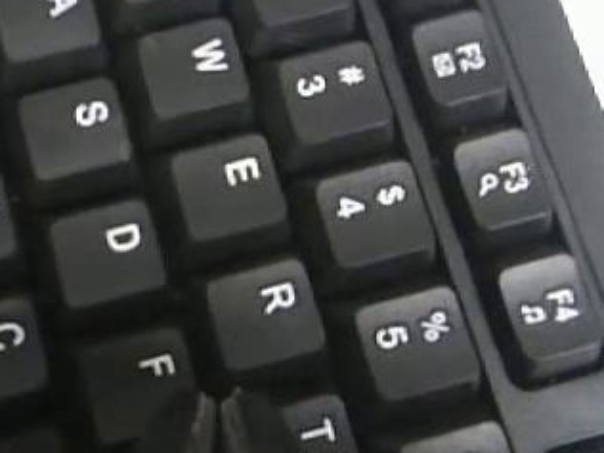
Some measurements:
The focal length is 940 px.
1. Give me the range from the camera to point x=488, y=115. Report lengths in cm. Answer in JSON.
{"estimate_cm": 13.9}
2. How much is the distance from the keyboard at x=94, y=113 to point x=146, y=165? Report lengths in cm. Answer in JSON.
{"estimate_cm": 1.0}
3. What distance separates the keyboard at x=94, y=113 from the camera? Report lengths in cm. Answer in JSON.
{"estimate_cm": 13.2}
